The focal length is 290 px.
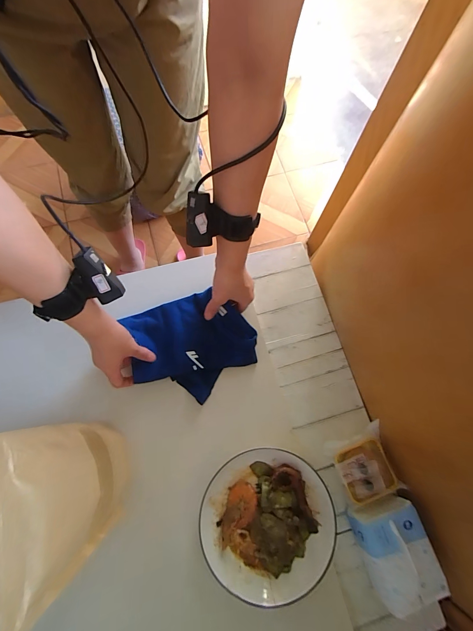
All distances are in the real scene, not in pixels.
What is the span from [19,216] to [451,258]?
1.476 ft

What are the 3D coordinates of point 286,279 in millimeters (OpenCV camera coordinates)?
(103, -73, 603)

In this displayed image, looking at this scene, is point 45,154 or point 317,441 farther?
point 45,154

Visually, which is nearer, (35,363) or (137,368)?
(137,368)

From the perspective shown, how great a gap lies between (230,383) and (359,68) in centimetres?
185.8

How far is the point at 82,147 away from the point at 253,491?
27.55 inches

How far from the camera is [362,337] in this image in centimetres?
48.0

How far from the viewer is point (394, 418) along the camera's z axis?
45.4 centimetres

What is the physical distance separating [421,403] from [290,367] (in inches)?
8.55

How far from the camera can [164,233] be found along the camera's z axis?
1126 millimetres

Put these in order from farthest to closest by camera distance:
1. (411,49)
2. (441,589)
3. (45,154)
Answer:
(45,154) → (411,49) → (441,589)

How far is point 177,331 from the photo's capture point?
0.536m

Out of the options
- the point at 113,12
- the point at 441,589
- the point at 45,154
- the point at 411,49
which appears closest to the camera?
the point at 113,12

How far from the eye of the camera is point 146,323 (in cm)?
53.4

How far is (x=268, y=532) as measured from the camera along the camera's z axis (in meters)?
0.435

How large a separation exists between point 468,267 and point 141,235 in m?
1.040

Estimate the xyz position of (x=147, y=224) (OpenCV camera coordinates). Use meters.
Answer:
(-0.344, -0.349, 1.127)

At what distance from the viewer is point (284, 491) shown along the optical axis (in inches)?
18.26

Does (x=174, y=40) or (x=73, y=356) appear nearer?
(x=174, y=40)

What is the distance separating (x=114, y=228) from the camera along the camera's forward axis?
32.74 inches

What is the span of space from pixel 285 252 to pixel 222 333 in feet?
0.743

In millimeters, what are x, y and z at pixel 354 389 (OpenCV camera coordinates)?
(219, 137, 543)

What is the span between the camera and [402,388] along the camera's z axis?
0.419 metres
